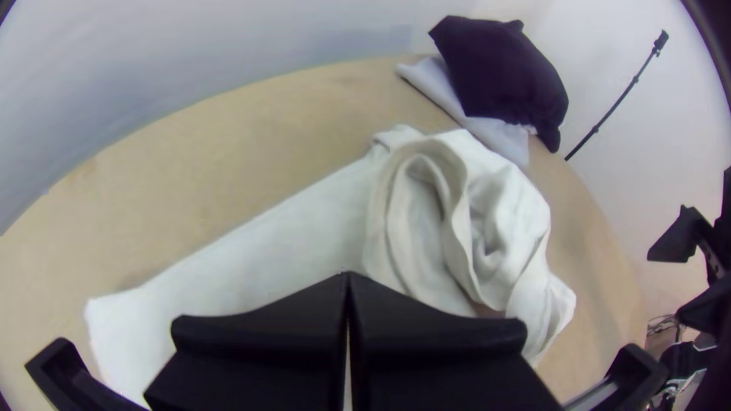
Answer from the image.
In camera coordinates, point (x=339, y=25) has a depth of 38.3 cm.
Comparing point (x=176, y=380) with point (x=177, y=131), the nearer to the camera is point (x=176, y=380).
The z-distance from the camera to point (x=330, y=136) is 23.0 cm.
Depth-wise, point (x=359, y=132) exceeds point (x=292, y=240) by 7.1 cm.
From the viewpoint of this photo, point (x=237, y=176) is 18.6 cm away.
